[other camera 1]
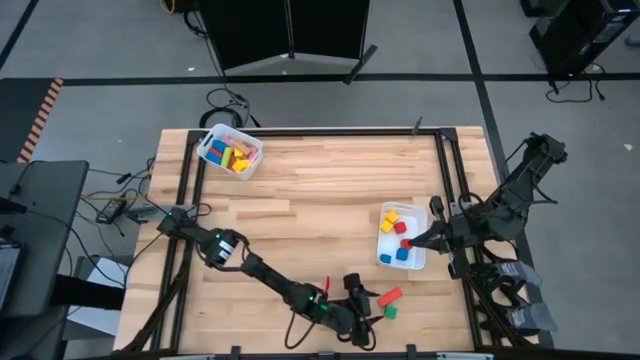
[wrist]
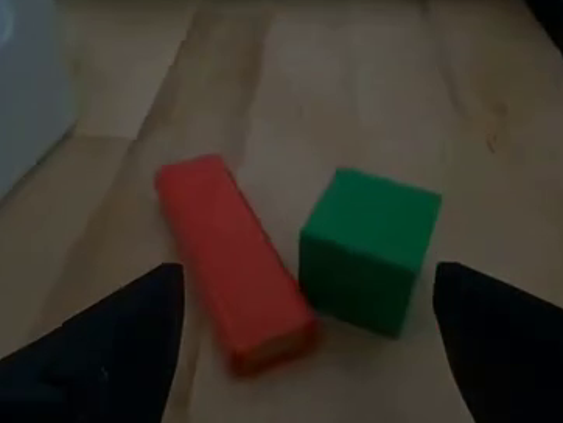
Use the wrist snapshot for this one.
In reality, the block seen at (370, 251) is 3 cm wide.
